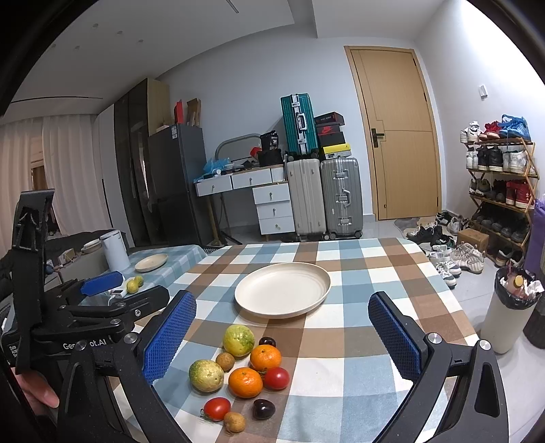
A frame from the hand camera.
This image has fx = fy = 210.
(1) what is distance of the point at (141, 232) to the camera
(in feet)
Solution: 8.2
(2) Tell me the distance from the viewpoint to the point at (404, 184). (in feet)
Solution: 6.8
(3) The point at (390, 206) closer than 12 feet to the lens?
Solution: yes
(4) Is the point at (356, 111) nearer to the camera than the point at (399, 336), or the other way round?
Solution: point at (399, 336)
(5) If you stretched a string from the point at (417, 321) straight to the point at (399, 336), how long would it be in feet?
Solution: 0.9
